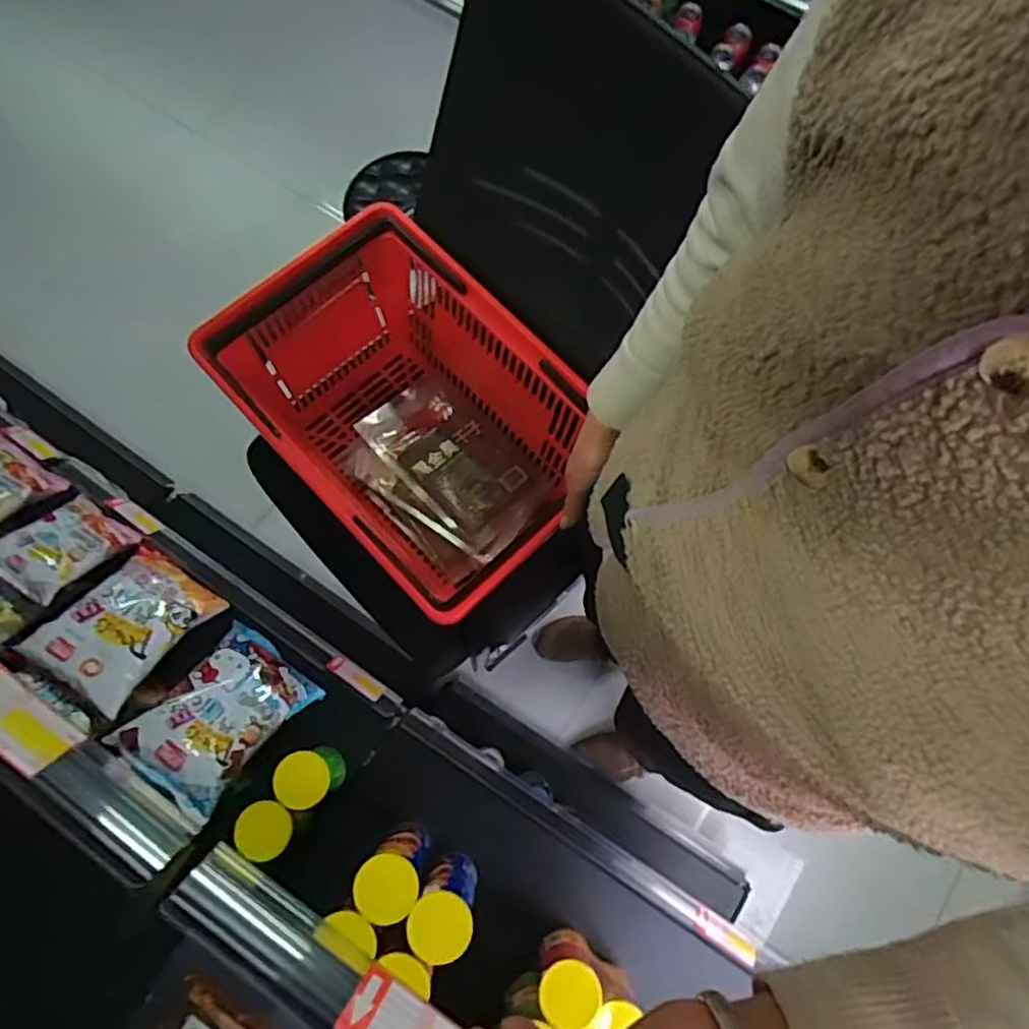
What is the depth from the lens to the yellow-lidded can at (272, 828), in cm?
88.0
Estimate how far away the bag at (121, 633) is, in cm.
94.7
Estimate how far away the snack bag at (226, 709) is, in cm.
91.6
